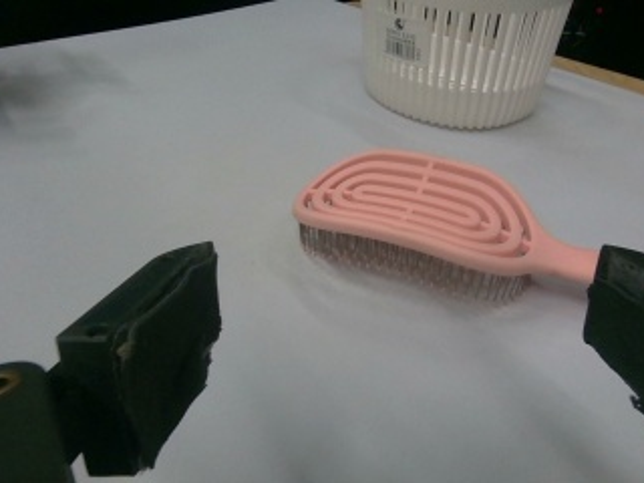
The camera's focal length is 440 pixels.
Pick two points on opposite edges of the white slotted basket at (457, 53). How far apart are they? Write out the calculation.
Real size ≈ 13.7 cm
Opposite edges: (365, 64), (548, 64)
Size in pixels = 548 - 365 = 183 px
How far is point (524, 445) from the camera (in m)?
0.15
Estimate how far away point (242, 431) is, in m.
0.16
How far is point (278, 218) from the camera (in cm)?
24.9
